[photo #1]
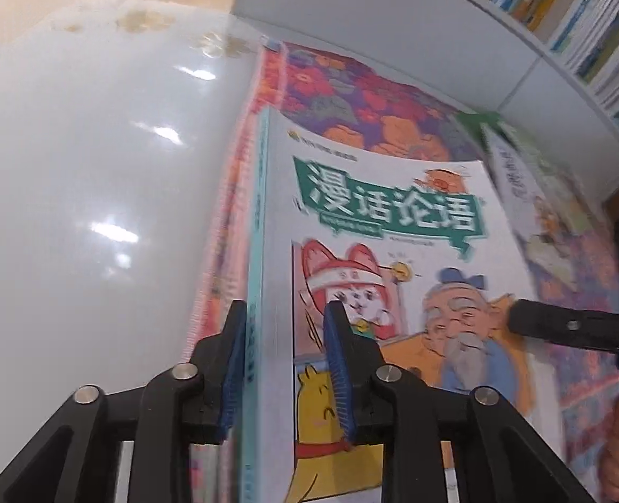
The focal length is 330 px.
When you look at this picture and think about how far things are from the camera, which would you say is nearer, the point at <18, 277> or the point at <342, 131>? the point at <18, 277>
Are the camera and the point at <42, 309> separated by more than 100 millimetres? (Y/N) Y
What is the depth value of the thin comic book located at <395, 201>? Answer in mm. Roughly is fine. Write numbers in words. one hundred eighty-seven millimetres
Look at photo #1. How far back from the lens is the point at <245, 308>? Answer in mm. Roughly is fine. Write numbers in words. one hundred eleven millimetres
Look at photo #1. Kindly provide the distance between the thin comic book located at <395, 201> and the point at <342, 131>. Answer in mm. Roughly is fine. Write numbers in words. one hundred twenty-seven millimetres
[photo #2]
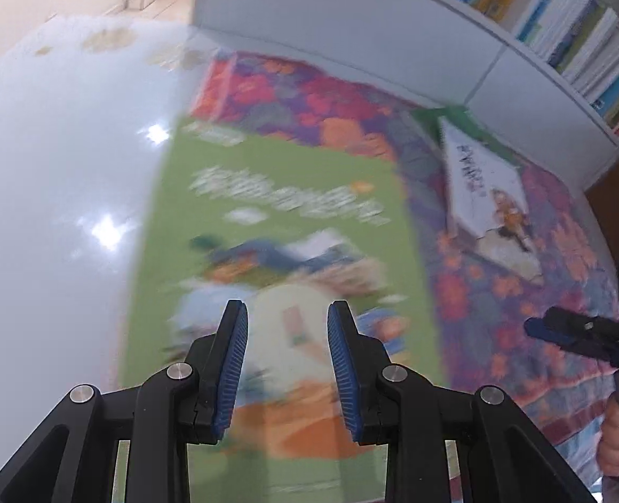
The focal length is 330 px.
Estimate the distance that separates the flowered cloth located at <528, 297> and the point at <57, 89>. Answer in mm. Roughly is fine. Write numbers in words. five hundred eighty-six millimetres
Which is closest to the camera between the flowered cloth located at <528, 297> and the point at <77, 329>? the point at <77, 329>
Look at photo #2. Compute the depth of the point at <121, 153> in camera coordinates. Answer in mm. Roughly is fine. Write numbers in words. two hundred forty-five millimetres
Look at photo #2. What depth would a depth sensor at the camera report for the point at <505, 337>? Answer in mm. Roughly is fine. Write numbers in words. two hundred seventy-five millimetres
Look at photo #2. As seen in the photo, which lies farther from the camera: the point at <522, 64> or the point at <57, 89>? the point at <522, 64>
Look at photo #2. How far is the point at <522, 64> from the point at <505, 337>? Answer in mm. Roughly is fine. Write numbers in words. four hundred seventy-nine millimetres
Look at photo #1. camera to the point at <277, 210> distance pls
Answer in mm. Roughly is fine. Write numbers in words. one hundred forty-four millimetres
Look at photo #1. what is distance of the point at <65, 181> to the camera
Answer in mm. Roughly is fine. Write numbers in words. one hundred seventy-seven millimetres
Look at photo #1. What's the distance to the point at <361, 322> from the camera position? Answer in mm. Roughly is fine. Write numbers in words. one hundred thirty-nine millimetres
